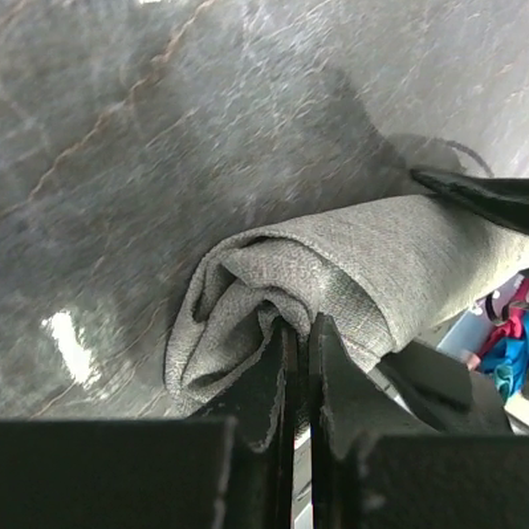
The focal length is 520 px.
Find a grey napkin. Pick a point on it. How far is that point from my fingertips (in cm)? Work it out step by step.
Where the fingertips would meet: pixel (305, 324), depth ≈ 14.9 cm
Grey napkin: pixel (390, 267), depth ≈ 16.2 cm
Forward = object depth - fingertip depth = 16.2 - 14.9 = 1.3 cm
Right of the fingertips ≈ 2.6 cm
Down from the fingertips ≈ -1.6 cm
Total distance = √(forward² + right² + down²) = √(1.3² + 2.6² + (-1.6)²) = 3.3 cm
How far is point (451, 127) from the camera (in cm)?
23.8
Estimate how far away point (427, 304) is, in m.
0.175
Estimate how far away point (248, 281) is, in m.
0.138
